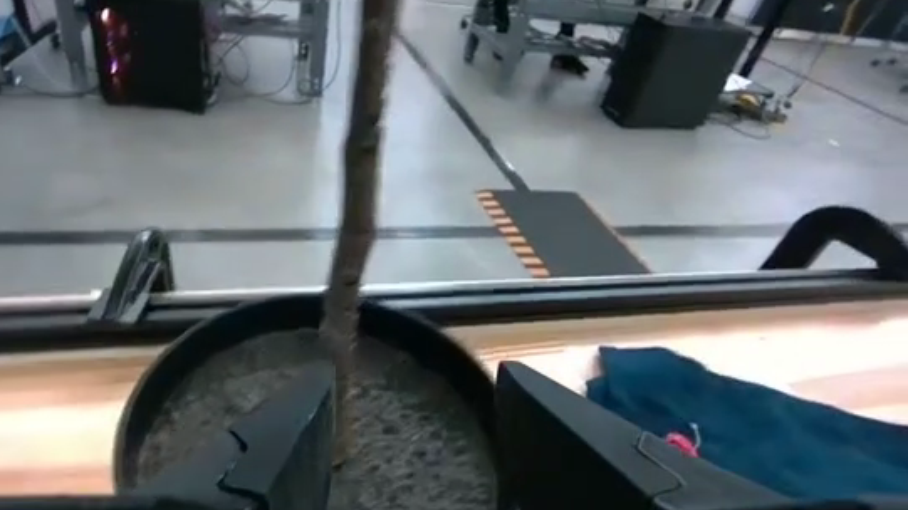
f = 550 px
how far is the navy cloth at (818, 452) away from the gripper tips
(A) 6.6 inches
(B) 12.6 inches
(B)
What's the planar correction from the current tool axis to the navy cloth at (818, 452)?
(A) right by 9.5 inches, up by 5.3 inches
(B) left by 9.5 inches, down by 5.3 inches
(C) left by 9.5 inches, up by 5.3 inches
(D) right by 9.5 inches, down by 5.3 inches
(D)
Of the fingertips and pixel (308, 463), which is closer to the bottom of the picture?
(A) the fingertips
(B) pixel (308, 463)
(B)
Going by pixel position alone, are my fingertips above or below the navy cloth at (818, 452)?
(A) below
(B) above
(B)
